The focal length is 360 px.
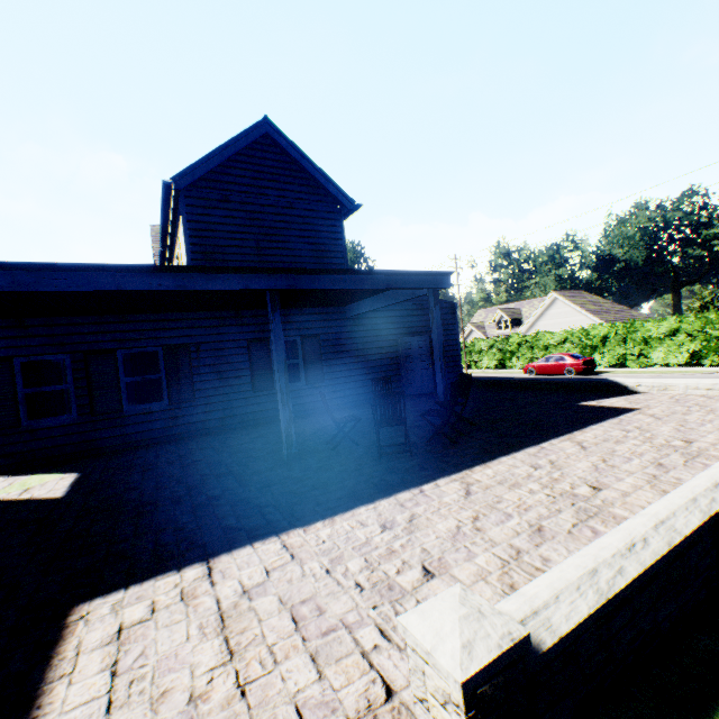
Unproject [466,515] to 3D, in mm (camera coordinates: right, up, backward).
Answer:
(1147, -1664, -3844)

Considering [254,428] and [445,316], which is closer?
[254,428]

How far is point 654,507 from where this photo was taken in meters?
2.99

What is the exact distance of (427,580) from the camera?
112 inches

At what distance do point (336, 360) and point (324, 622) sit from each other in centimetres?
1013

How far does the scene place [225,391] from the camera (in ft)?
34.9

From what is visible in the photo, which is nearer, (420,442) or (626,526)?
(626,526)

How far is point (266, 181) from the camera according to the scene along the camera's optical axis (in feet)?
37.6

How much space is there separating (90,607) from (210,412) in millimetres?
7769

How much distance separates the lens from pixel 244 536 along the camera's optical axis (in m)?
3.89

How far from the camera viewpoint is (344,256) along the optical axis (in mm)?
12734

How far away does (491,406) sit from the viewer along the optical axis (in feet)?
32.2

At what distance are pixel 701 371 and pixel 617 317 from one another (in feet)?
63.6

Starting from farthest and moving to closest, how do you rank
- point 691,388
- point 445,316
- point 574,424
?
point 445,316, point 691,388, point 574,424

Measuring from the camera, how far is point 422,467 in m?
5.46

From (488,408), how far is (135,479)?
26.6 ft

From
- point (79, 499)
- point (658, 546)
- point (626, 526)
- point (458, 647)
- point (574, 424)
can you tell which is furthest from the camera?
point (574, 424)

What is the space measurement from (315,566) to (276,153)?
40.1 ft

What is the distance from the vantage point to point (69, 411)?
54.9ft

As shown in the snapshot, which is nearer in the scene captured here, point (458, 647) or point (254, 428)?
point (458, 647)

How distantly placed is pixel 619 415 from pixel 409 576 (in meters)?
6.66

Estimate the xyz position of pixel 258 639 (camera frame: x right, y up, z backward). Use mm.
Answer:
(-676, -1885, -2418)

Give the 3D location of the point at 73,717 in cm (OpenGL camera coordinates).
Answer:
(-159, -199, -200)
